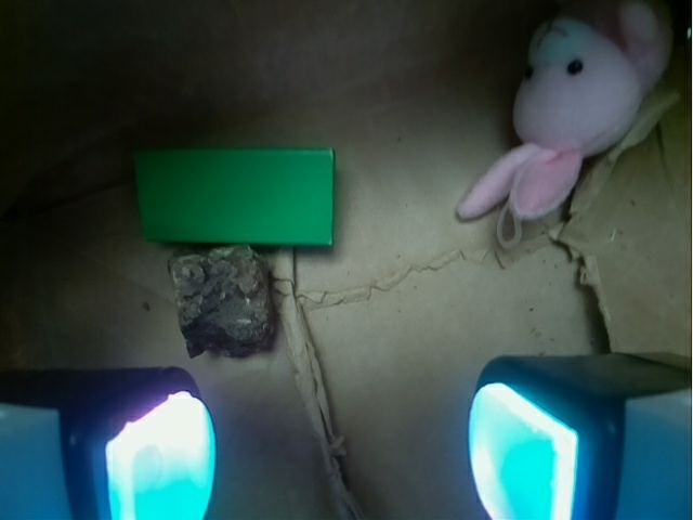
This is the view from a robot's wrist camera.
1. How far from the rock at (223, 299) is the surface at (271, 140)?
around 7.3cm
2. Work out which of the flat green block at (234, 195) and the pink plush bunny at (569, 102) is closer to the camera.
the pink plush bunny
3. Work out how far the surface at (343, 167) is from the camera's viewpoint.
around 15.3cm
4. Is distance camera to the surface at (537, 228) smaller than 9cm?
no
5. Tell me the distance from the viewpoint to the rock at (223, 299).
around 12.8cm
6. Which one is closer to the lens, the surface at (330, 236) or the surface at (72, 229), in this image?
the surface at (330, 236)
